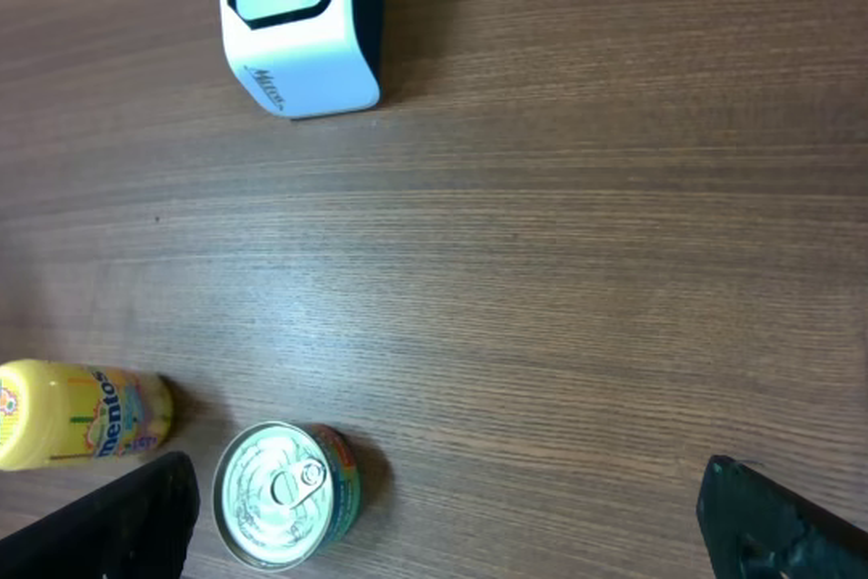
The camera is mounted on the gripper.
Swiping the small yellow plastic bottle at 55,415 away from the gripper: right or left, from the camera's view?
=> Left.
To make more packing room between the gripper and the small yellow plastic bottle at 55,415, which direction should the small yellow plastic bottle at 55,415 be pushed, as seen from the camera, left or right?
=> Left.
